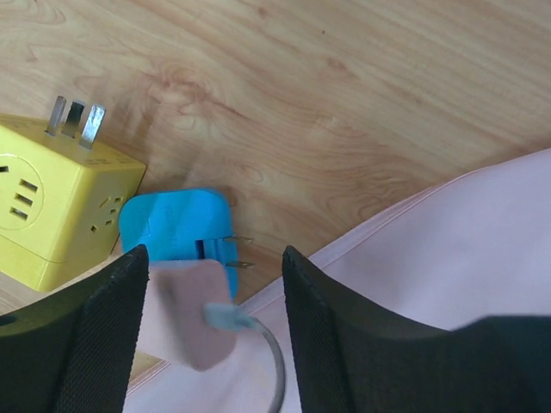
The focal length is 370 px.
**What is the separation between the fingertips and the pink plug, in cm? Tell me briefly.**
It measures 3.6 cm.

